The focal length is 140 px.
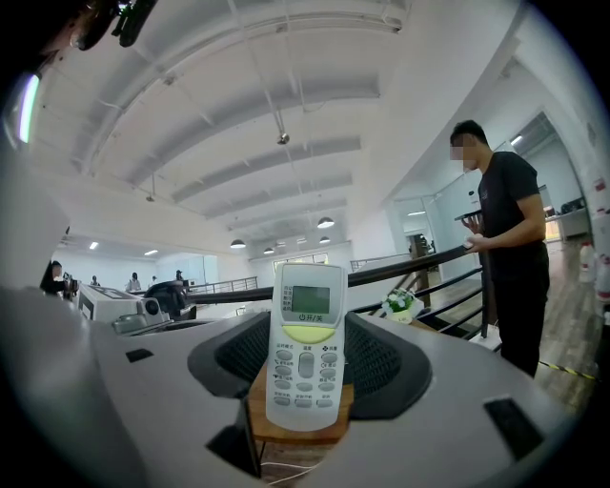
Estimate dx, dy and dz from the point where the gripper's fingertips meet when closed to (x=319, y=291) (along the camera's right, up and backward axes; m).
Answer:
(0.016, 0.022, 0.012)

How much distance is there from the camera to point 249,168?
3095 millimetres

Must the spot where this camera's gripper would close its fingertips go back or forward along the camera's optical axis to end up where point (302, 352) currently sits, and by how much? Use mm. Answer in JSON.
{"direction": "back", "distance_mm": 26}

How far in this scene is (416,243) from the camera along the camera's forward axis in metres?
2.041

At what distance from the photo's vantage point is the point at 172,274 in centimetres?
395.2

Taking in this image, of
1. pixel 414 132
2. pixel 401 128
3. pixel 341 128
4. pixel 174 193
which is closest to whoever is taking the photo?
pixel 414 132

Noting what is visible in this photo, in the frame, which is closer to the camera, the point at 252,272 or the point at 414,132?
the point at 414,132

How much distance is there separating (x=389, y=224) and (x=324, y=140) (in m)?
2.392

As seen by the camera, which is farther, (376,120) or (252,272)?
(252,272)

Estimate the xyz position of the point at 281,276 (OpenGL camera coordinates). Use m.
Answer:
(-0.017, -0.022, -0.097)

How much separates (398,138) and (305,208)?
3757 mm

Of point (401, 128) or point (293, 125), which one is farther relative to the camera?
point (293, 125)

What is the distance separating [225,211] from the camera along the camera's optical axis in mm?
4323

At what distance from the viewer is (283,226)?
5795 mm

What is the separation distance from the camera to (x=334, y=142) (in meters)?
2.838

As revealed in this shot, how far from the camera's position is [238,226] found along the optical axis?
208.95 inches

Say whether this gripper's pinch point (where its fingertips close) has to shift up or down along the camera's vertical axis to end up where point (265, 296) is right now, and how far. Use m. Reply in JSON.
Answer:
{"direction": "down", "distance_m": 0.285}

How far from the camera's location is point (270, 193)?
163.42 inches

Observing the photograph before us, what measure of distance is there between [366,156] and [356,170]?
0.798m

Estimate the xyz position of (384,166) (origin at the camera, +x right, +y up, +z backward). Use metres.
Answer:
(1.451, 1.447, -2.301)

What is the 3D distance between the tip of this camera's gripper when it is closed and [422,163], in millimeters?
2416

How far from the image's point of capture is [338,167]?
358.0cm

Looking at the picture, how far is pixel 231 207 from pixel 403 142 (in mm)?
4674

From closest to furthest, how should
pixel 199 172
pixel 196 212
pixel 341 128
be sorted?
pixel 341 128, pixel 199 172, pixel 196 212

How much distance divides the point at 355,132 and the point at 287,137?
5.981ft

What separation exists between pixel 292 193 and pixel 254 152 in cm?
171.1

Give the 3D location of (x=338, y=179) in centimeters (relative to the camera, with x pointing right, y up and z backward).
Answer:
(98.1, 194.5, -407.9)
